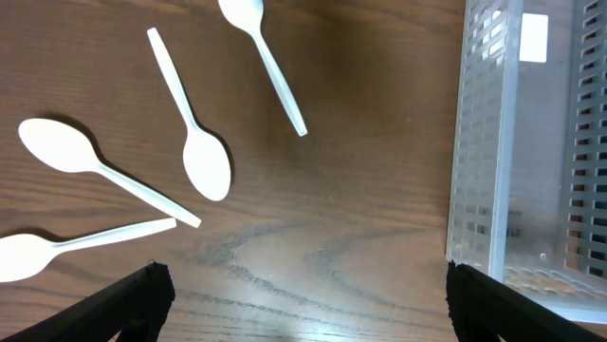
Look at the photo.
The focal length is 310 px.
**Question:** To bring the white handle at x=142, y=229 into the middle of the view after focusing on the white plastic spoon at x=28, y=252, should I tell the operator to pan right or left?
(A) left
(B) right
**Answer:** B

**Question:** Without any mirroring error, which side of the gripper does the white plastic spoon at x=28, y=252 show up on in the camera image, left or right?
(A) left
(B) right
**Answer:** A

